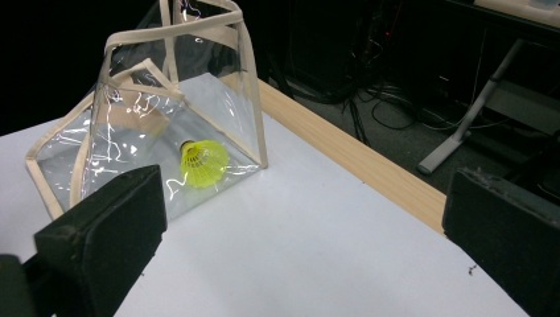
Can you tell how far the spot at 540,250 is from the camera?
Around 2.4 in.
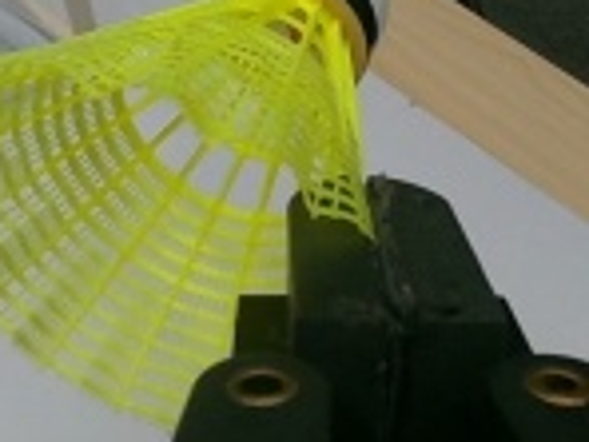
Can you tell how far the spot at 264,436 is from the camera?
Around 2.6 in.
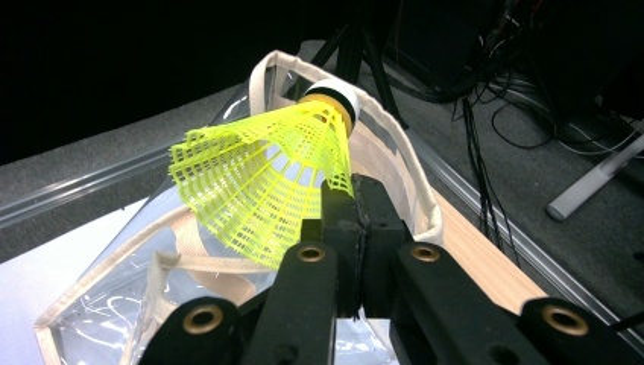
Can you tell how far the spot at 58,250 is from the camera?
Around 13.1 in.
